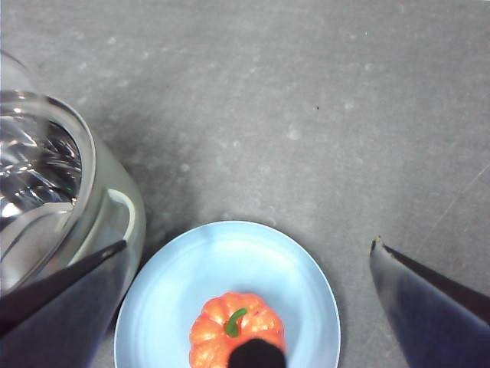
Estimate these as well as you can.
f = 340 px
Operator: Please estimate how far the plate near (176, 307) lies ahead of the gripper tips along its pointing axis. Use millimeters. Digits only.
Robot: 160
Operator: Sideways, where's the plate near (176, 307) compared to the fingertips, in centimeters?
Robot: 7.4 left
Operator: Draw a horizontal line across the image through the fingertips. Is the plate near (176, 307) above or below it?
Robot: below
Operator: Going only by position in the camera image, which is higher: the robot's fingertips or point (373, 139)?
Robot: point (373, 139)
